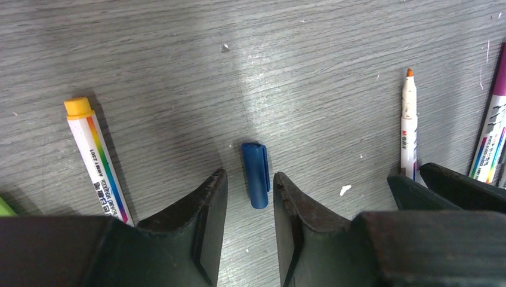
distance from camera to the blue cap @ x=253, y=149?

Somewhere near 14.1 cm.

The pen @ x=81, y=118 sideways from the fingers: how far?

About 6.9 cm left, I think.

How far across, left or right, is the blue cap @ x=253, y=149 from the jaws?

That's 0.3 cm right.

